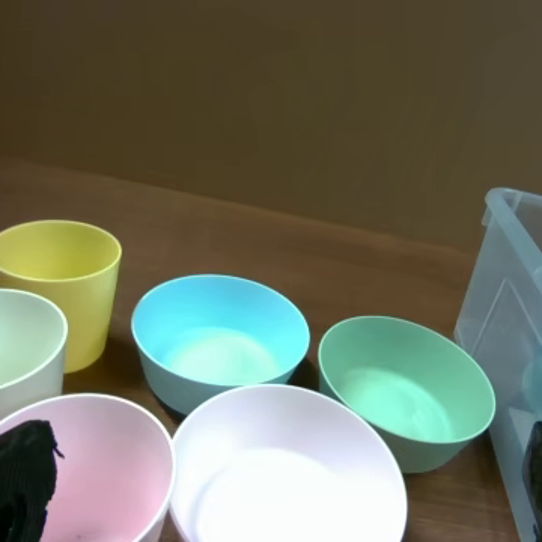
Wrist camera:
- Which side of the image centre has room free of the yellow cup, left or right?
- Right
- If this photo were cropped to just its left half, would most of the yellow cup survive the crop?
- Yes
